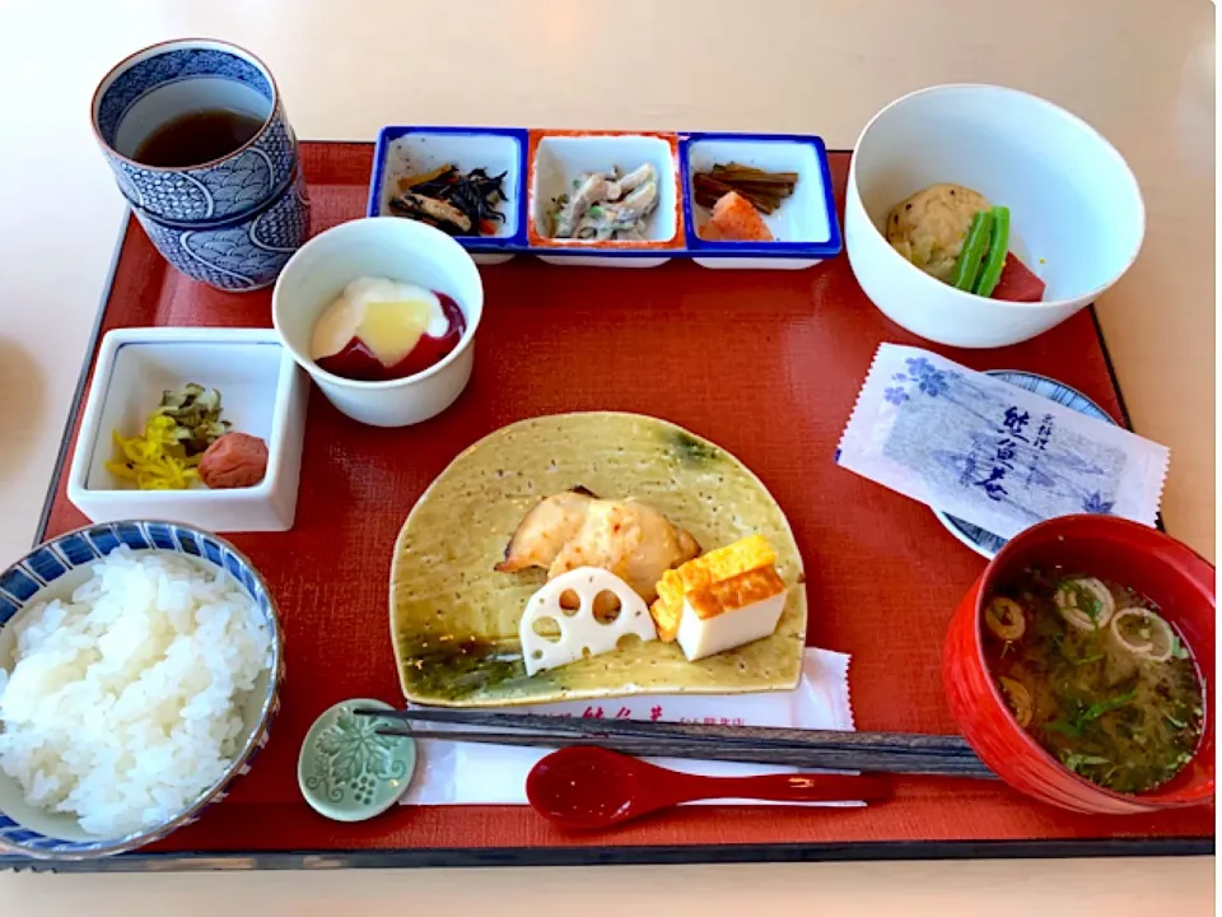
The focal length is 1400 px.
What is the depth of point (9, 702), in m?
0.452
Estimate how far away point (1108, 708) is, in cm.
47.3
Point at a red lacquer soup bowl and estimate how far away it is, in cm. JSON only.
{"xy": [1102, 562], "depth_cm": 48.7}
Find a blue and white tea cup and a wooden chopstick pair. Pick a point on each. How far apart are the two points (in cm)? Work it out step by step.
Blue and white tea cup: at (223, 190), depth ≈ 52.5 cm
Wooden chopstick pair: at (708, 740), depth ≈ 48.3 cm
Difference in the image plane ≈ 26.6 cm
Depth difference = 52.5 - 48.3 = 4.2 cm
Straight-line distance = sqrt(difference in the image plane^2 + depth difference^2) = sqrt(26.6^2 + 4.2^2) = 26.9 cm
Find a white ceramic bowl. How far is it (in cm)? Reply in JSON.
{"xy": [1008, 172], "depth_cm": 60.7}
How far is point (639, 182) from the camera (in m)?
0.612
